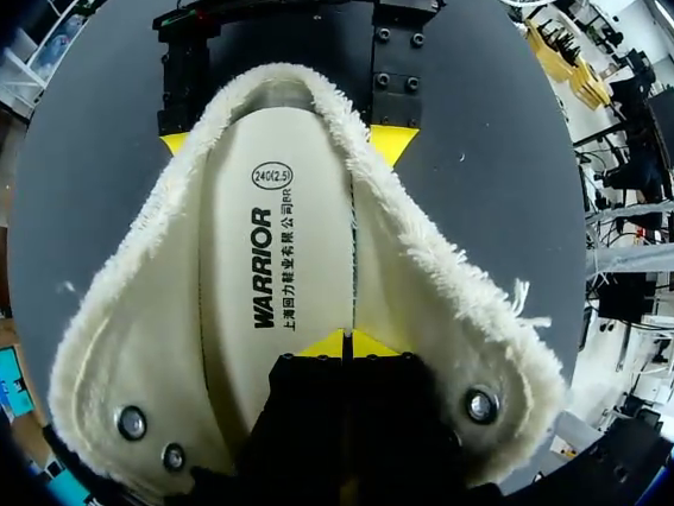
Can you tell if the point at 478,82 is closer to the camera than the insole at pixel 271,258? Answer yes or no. no
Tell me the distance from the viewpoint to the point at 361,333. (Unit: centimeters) 10.0 cm
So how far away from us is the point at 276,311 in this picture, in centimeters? 10.0 cm
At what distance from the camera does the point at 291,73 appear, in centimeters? 8.5 cm
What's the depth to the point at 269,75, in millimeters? 84 mm
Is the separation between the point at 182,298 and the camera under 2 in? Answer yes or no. no
